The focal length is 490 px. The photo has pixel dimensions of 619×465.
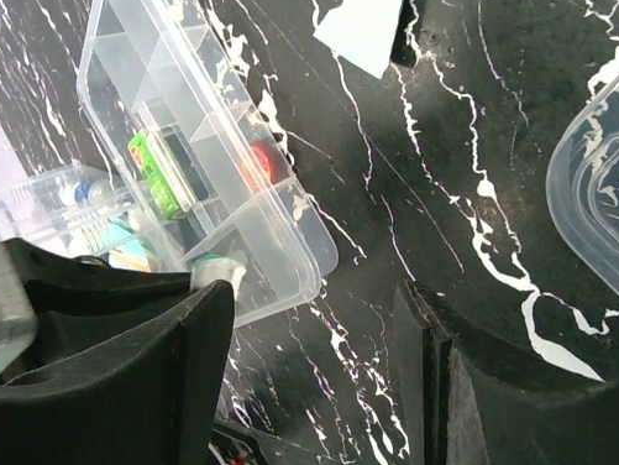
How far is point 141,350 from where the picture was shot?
0.089 metres

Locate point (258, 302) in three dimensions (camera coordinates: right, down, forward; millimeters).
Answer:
(-35, 48, 339)

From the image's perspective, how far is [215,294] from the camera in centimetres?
12.8

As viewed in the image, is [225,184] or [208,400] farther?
[225,184]

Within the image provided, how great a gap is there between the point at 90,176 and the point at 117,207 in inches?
3.10

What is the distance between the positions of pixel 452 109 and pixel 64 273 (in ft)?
0.581

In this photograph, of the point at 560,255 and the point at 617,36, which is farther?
the point at 560,255

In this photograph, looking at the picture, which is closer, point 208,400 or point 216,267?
point 208,400

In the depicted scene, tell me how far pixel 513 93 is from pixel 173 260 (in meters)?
0.287

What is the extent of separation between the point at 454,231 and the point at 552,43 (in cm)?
7.8

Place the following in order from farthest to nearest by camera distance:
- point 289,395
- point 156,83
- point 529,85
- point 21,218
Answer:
point 21,218 → point 289,395 → point 156,83 → point 529,85

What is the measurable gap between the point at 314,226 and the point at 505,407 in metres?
0.199

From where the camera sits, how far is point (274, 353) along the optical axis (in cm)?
35.8

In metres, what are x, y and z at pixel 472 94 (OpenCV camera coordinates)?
(0.055, -0.046, 0.160)

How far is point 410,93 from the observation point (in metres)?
0.179

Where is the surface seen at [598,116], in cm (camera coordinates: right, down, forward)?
(8.3, -3.3, 13.4)

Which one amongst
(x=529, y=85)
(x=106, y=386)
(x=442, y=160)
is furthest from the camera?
(x=442, y=160)

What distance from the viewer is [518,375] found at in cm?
7.3

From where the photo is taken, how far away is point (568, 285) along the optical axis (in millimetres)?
161

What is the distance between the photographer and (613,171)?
0.446ft

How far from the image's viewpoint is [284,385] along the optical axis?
36.9 cm

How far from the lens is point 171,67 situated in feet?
0.810

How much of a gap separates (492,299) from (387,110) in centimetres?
8.6
